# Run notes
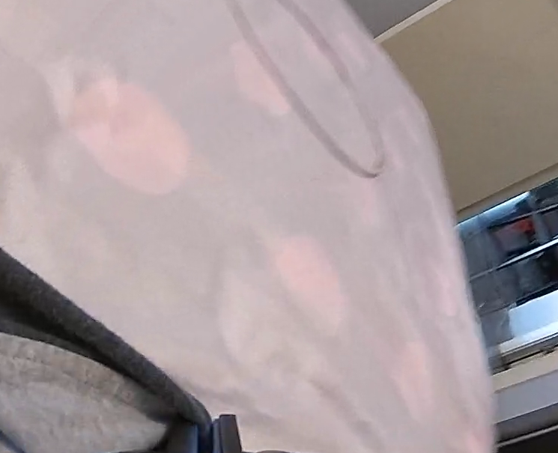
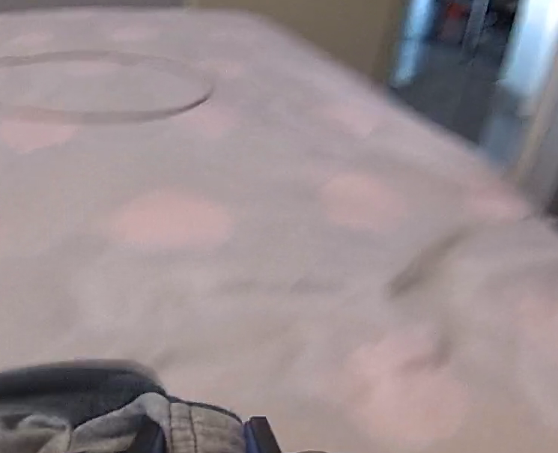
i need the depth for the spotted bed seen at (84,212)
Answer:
13.7in
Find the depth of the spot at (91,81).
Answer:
21.6in
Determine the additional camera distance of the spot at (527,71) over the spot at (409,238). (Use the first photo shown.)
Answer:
40.7in
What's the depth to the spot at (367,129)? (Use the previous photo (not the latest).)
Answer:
24.3in
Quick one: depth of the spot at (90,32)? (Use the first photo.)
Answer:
11.5in
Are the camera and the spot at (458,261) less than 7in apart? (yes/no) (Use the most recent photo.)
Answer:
no
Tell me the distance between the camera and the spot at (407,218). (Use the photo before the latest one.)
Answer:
23.4in
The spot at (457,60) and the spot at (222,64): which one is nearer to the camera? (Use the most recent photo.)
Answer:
the spot at (222,64)
